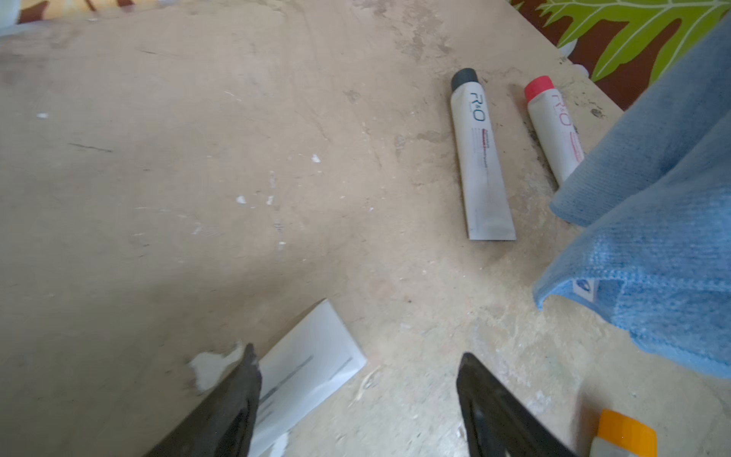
The remaining forward travel before the fingers are even with the white plastic toothpaste tube at <483, 184> is 167 mm.
The white plastic toothpaste tube at <483, 184> is positioned to the gripper's right.
